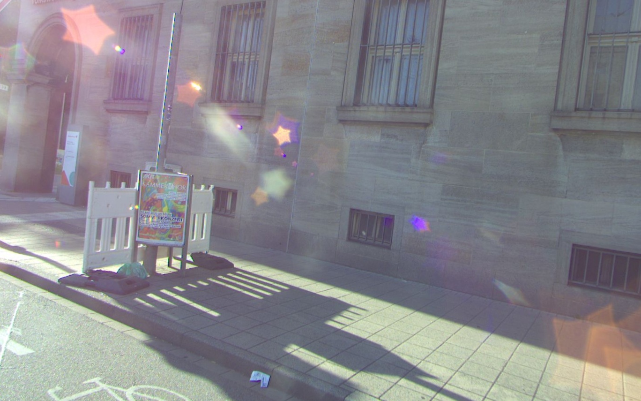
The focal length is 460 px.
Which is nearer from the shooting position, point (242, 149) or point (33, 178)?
point (242, 149)

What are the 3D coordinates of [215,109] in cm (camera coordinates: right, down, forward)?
(-213, -176, 938)

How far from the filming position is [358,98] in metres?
7.92

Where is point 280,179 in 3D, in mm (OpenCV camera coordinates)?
(-724, -375, 8543)

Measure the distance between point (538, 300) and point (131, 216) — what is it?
5397 millimetres

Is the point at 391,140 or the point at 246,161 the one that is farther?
the point at 246,161

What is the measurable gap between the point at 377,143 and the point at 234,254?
295 centimetres

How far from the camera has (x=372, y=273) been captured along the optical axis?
24.4 ft

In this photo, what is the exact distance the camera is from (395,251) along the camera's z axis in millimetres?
7304

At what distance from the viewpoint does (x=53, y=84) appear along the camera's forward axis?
14.2 metres

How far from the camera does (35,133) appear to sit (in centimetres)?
1404

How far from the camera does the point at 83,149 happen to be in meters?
11.4

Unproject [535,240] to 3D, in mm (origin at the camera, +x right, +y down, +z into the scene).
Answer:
(2920, 517, 6229)

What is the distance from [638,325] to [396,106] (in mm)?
4327

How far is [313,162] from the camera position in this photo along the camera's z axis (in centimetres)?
820

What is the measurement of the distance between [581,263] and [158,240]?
5.51 m

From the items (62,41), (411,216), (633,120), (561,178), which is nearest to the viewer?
(633,120)

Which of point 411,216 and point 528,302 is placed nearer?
point 528,302

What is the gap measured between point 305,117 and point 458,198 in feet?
10.2

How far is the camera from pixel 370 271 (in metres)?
7.48

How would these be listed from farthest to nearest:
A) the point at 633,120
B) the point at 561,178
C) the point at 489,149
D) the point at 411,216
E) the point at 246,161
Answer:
the point at 246,161 → the point at 411,216 → the point at 489,149 → the point at 561,178 → the point at 633,120

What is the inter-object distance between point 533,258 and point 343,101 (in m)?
3.82

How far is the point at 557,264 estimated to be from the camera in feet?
20.0
